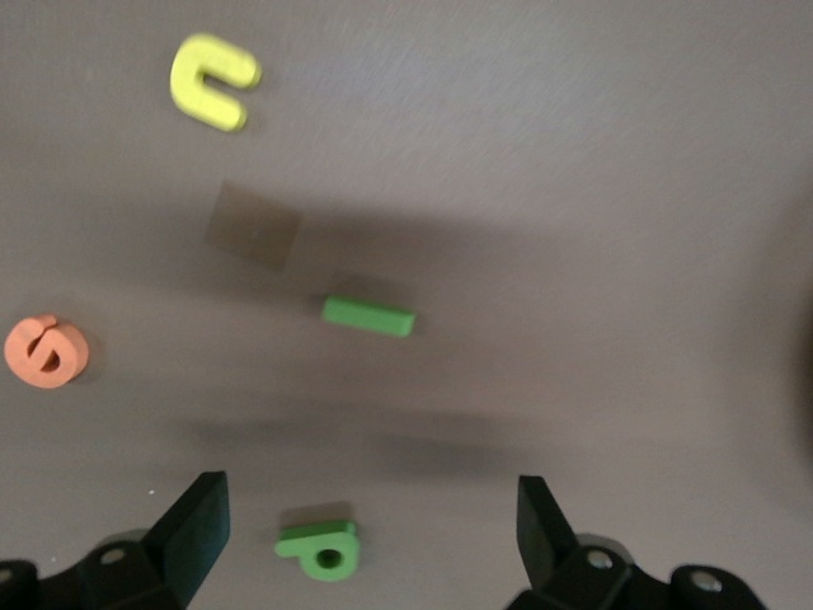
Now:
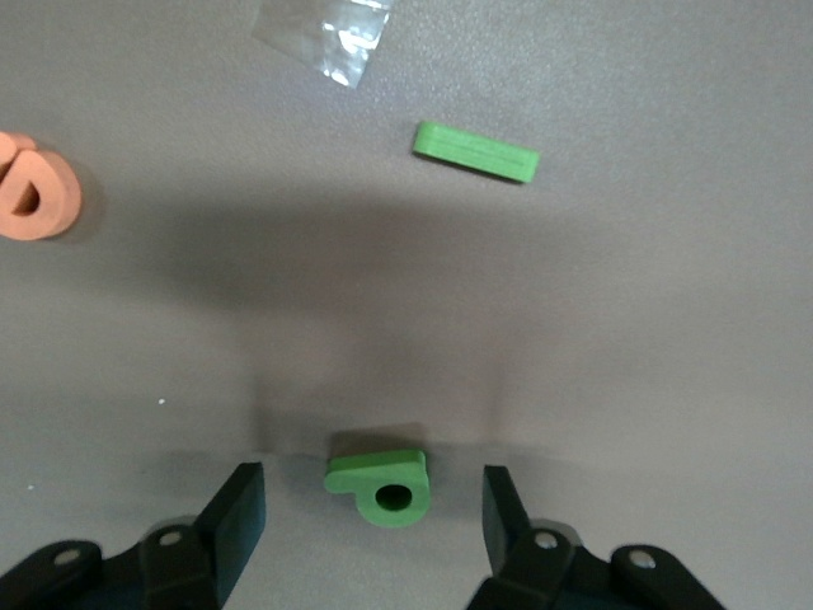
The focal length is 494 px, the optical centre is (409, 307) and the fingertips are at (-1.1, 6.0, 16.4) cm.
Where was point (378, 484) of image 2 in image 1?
[316, 549]
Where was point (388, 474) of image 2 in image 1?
[323, 541]
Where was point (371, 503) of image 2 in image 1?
[312, 564]
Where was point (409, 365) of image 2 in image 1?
[338, 457]
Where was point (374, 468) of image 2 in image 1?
[312, 537]
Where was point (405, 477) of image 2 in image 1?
[337, 543]
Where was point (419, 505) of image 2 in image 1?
[350, 563]
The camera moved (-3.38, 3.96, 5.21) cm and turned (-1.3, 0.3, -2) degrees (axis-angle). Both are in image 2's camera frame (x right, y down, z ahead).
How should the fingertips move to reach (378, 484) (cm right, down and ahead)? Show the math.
Same point in image 1: (316, 549)
Lens distortion: small
With the camera's turn undone = (316, 549) rotated by (1.3, -0.3, 2) degrees = (306, 532)
Shift in x = 306 − 378 = -72 px
Pixels from centre = 306 − 409 = -103 px
Depth = (focal length × move right − pixels from centre × move ahead) / shift = (494 × (-3.38) − (-103) × 5.21) / (-72) = (-1669.72 − (-536.63)) / (-72) = -1133.09 / (-72) = 15.7 cm
Right of the camera = (x − centre x) × depth / focal length = (378 − 409) × 15.7 / 494 = -1.0 cm
Down from the camera = (y − centre y) × depth / focal length = (484 − 307) × 15.7 / 494 = 5.6 cm
Offset = (right, down, depth) − fingertips = (-1.0, 5.6, 15.7) − (-1.1, 6.0, 16.4) = (0.1, -0.4, -0.7) cm
Would the fingertips close on that exact spot? yes
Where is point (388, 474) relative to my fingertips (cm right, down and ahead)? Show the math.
Same point in image 1: (323, 541)
Lens distortion: small
With the camera's turn undone = (323, 541) rotated by (1.3, -0.3, 2) degrees = (313, 524)
Shift in x = 313 − 388 = -75 px
Pixels from centre = 313 − 409 = -96 px
Depth = (focal length × move right − pixels from centre × move ahead) / shift = (494 × (-3.38) − (-96) × 5.21) / (-75) = (-1669.72 − (-500.16)) / (-75) = -1169.56 / (-75) = 15.6 cm
Right of the camera = (x − centre x) × depth / focal length = (388 − 409) × 15.6 / 494 = -0.7 cm
Down from the camera = (y − centre y) × depth / focal length = (474 − 307) × 15.6 / 494 = 5.3 cm
Offset = (right, down, depth) − fingertips = (-0.7, 5.3, 15.6) − (-1.1, 6.0, 16.4) = (0.4, -0.7, -0.8) cm
Would the fingertips close on that exact spot? yes
